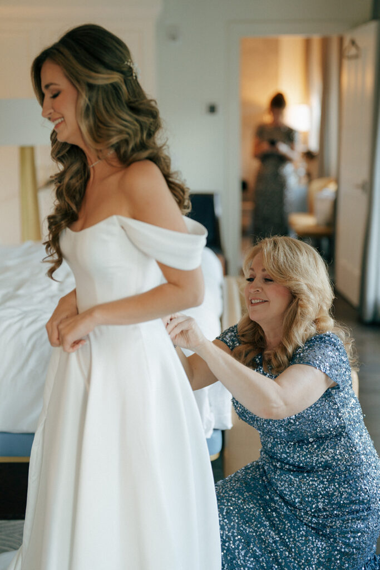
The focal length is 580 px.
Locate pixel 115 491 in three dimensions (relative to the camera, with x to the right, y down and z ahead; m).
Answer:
(-0.15, 0.41, 1.16)

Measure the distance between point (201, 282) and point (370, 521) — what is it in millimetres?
821

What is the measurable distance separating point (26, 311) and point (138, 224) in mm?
1222

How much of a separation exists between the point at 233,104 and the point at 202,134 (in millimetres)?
421

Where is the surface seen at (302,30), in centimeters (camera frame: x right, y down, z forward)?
(106, -238, 545)

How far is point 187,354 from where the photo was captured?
2.02 meters

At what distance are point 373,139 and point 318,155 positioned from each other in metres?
3.81

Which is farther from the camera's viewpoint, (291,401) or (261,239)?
(261,239)

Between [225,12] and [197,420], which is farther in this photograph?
[225,12]

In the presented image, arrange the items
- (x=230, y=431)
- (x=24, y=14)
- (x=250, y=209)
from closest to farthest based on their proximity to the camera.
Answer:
(x=230, y=431) → (x=24, y=14) → (x=250, y=209)

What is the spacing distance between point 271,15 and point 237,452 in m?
4.58

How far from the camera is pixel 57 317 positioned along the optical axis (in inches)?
49.7

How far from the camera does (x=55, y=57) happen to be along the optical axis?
1.10 meters

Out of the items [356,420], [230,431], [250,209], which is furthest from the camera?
[250,209]

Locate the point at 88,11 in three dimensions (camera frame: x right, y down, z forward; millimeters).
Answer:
(-776, -2079, 4426)

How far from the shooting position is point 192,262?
110 cm

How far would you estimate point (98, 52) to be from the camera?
1.08m

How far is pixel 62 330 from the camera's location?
3.82 feet

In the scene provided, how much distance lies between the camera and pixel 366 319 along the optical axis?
4.79 m

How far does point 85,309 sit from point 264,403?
0.45 metres

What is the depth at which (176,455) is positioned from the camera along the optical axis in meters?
1.20

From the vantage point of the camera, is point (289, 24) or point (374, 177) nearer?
point (374, 177)

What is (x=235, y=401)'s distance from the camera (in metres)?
1.60
